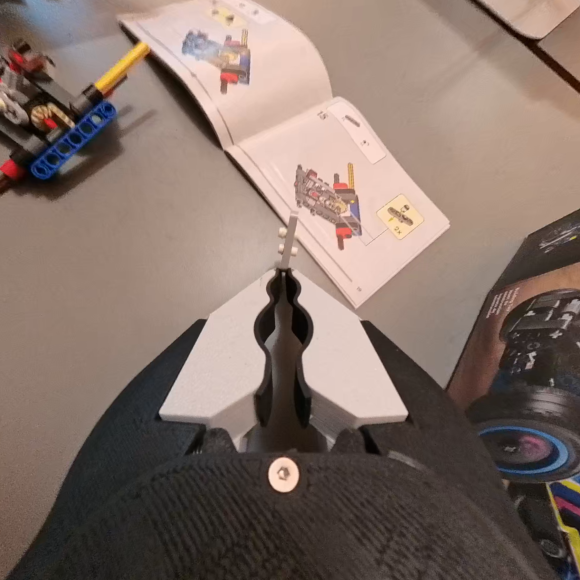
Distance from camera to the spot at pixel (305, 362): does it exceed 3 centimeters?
yes
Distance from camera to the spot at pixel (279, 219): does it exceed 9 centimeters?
yes
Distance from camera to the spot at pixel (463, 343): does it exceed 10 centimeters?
yes
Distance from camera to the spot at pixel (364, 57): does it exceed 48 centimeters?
no
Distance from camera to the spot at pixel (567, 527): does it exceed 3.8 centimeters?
yes
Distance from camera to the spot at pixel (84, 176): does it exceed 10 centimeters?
yes
